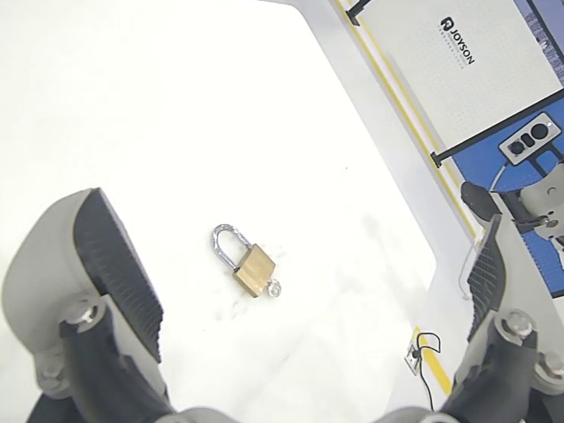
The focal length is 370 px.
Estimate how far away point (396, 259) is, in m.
0.624
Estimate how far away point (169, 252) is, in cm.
31.3
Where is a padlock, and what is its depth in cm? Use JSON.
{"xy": [253, 271], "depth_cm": 36.8}
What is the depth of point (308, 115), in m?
0.575
